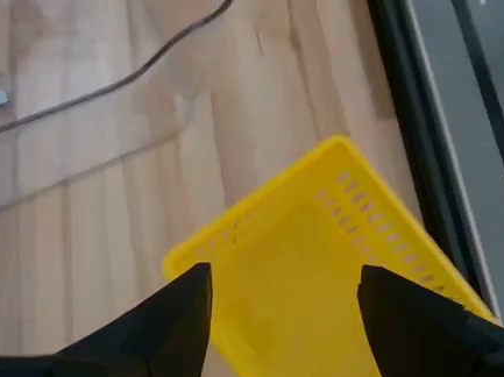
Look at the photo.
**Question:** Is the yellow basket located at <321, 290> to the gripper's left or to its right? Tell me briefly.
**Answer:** To reach the yellow basket located at <321, 290>, the hand has to go right.

